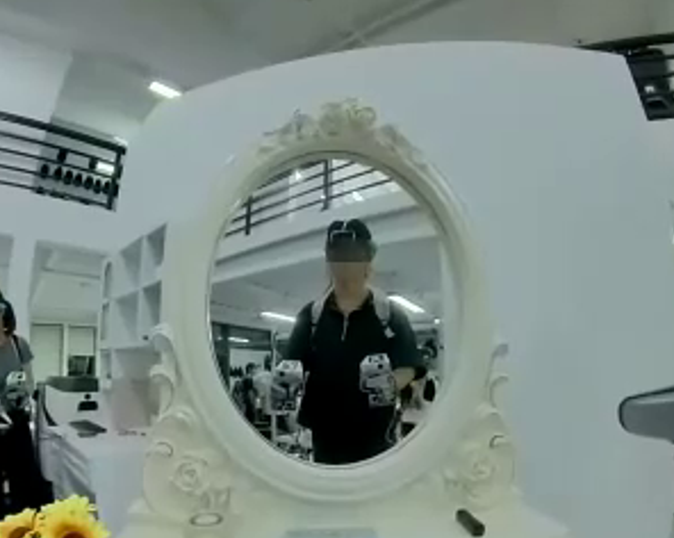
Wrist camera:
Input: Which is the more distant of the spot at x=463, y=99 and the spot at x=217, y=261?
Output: The spot at x=463, y=99.
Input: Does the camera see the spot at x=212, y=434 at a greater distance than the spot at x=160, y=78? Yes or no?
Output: No.
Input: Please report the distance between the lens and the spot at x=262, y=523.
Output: 42 centimeters.
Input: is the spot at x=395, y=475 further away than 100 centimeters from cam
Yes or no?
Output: No.
